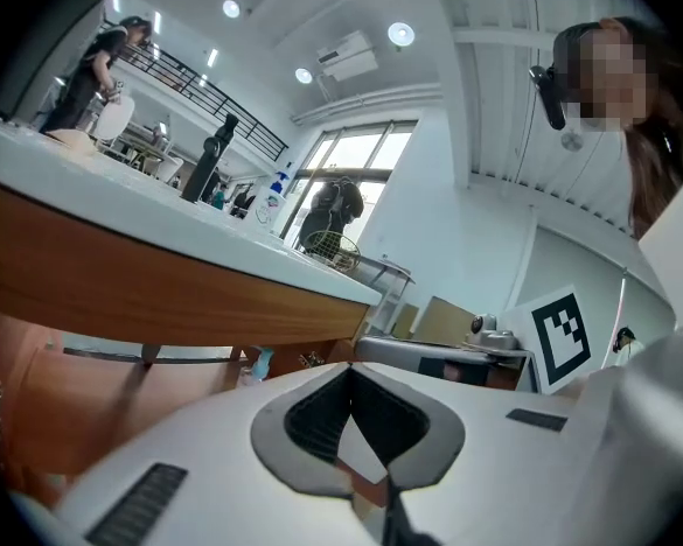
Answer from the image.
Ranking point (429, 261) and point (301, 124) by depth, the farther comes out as point (301, 124).
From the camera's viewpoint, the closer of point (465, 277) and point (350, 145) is point (465, 277).
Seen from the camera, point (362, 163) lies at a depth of 3.7 m.
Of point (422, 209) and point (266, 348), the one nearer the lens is point (266, 348).
